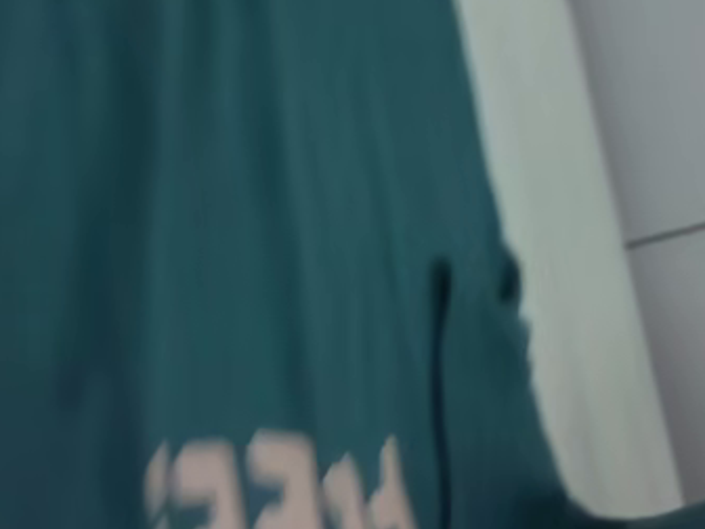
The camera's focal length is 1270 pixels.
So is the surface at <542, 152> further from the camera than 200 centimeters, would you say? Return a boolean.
false
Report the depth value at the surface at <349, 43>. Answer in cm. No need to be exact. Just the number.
49
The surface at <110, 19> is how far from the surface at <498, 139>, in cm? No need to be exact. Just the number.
38
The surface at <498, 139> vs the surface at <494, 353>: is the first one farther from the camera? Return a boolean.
true
